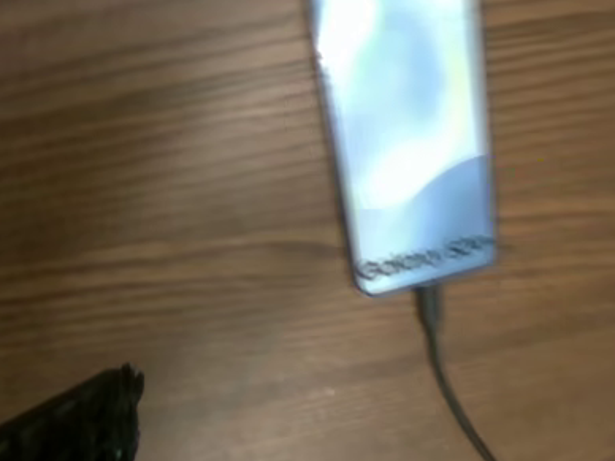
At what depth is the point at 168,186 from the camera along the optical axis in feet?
0.727

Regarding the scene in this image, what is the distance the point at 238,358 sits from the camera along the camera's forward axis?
0.800ft

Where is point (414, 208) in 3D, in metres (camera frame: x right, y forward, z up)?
(0.051, 0.238, 0.010)

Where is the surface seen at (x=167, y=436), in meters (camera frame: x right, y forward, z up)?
(-0.061, 0.244, -0.092)

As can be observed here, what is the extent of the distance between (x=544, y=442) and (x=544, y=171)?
0.547ft

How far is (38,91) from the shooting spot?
20.5 centimetres

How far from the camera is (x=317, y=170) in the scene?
23.3cm

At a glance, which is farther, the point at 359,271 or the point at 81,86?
the point at 359,271

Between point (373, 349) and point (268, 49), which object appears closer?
point (268, 49)

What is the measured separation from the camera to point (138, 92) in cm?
21.2

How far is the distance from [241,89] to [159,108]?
0.109ft

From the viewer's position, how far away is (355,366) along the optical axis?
25.8cm

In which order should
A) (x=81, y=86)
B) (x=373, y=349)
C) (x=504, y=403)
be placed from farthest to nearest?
(x=504, y=403)
(x=373, y=349)
(x=81, y=86)

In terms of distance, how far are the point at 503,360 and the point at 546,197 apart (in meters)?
0.094

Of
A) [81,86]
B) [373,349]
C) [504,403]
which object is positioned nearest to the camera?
[81,86]

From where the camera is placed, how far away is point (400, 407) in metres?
0.269

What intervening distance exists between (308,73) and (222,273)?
0.310 feet

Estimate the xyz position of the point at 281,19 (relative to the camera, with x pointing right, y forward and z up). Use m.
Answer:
(-0.010, 0.216, 0.088)

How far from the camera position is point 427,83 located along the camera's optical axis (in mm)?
226

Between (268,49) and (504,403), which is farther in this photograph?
(504,403)

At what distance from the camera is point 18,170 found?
0.686 ft

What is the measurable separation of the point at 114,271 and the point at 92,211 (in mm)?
26

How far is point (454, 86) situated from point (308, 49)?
2.67 inches
